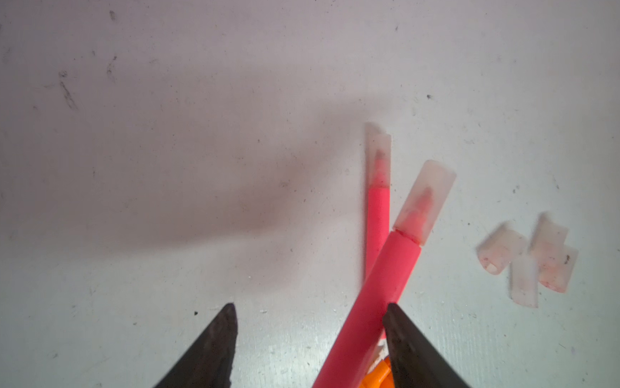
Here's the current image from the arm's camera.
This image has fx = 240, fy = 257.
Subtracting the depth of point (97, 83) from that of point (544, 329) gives 6.7 cm.
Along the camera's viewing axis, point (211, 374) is 6.8 cm out.
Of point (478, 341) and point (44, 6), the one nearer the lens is point (44, 6).
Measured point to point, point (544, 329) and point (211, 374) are 27.3 cm apart.
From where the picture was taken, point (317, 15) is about 17.0 cm away.
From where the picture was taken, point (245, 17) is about 16.0 cm away.
